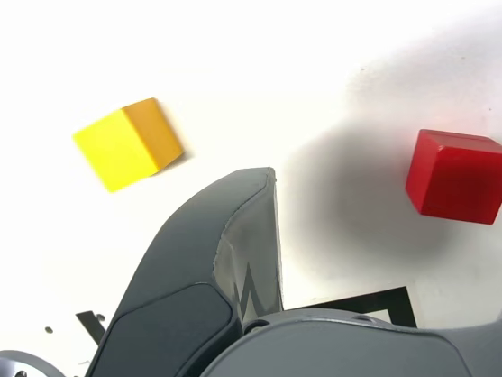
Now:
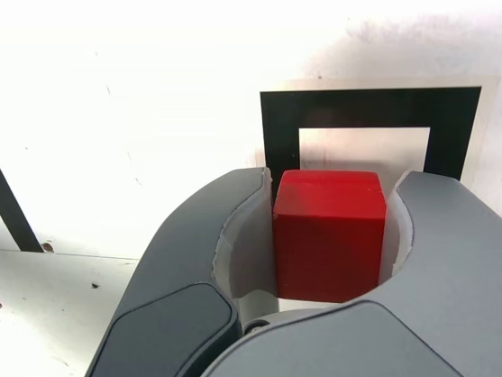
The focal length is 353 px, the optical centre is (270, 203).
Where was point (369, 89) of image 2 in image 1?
[344, 298]
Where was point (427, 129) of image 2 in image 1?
[386, 310]
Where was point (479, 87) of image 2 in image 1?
[405, 286]
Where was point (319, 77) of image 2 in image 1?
[313, 298]
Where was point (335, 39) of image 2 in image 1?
[316, 281]
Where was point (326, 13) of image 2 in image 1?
[307, 271]
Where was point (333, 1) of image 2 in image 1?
[309, 266]
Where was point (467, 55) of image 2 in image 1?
[390, 274]
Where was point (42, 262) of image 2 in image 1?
out of view
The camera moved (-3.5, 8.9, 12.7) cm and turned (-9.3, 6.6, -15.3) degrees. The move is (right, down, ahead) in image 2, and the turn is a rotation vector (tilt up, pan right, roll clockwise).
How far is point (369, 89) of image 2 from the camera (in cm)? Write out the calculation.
Same point in image 1: (344, 298)
Lens distortion: small
Without the rotation = (344, 298) rotated by (9.3, -6.6, 15.3) degrees = (282, 248)
Disparity in y = 248 − 89 = 159 px
Pixels from centre = 248 − 203 = 45 px
Depth = (focal length × move down − pixels from centre × move ahead) ÷ disparity = (353 × 8.9 − 45 × 12.7) ÷ 159 = (3141.7 − 571.5) ÷ 159 = 2570.2 ÷ 159 = 16.2 cm
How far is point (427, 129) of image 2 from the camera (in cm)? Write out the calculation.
Same point in image 1: (386, 310)
Lens distortion: small
Without the rotation = (386, 310) rotated by (9.3, -6.6, 15.3) degrees = (317, 268)
Disparity in y = 268 − 129 = 139 px
Pixels from centre = 268 − 203 = 65 px
Depth = (focal length × move down − pixels from centre × move ahead) ÷ disparity = (353 × 8.9 − 65 × 12.7) ÷ 139 = (3141.7 − 825.5) ÷ 139 = 2316.2 ÷ 139 = 16.7 cm
